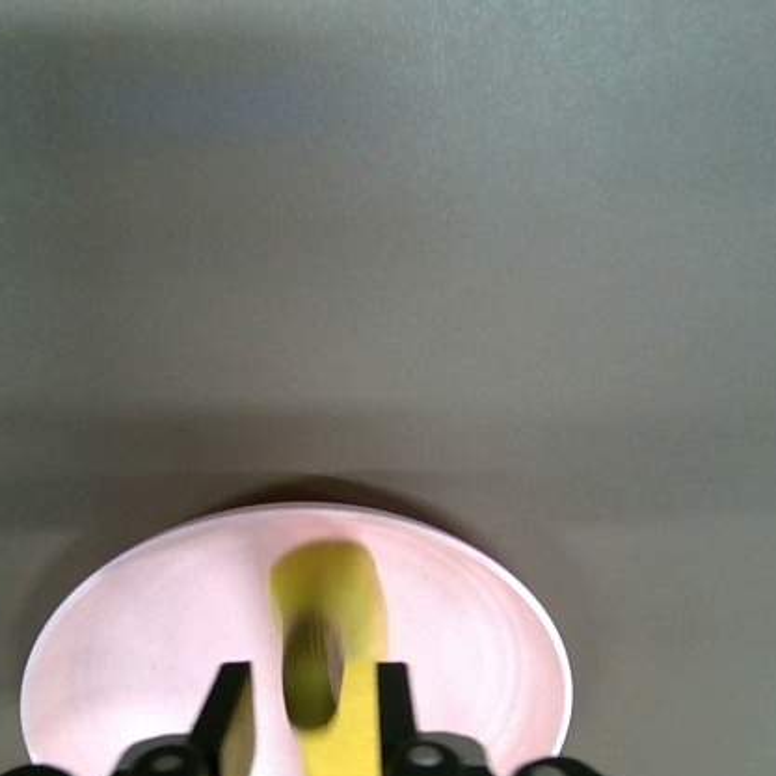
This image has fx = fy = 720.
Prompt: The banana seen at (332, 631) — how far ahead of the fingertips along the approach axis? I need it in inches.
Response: 1.0 inches or so.

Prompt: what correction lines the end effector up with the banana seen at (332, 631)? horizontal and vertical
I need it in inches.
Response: Slide 0.1 inches to the right and 0.4 inches up.

